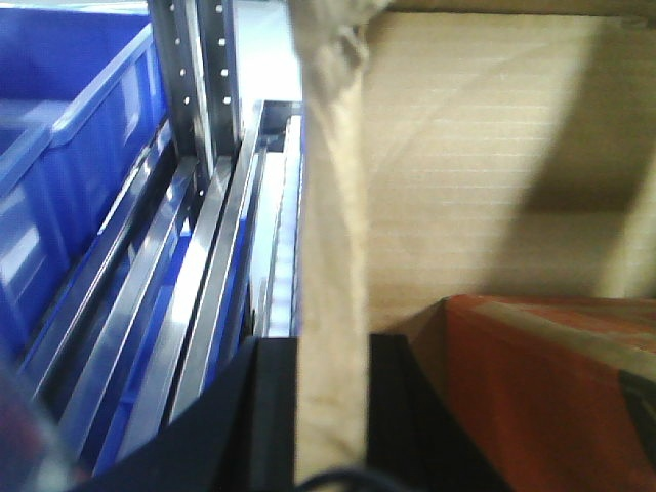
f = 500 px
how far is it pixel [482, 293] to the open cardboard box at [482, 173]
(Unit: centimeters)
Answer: Just about 6.1 cm.
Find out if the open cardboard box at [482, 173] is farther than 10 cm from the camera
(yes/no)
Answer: yes
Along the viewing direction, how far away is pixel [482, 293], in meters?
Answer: Estimated at 0.259 m.
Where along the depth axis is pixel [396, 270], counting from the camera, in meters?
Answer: 0.260 m from the camera.
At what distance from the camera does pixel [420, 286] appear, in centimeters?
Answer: Roughly 26.1 cm from the viewpoint.
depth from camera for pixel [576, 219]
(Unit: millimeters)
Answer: Roughly 264 mm.
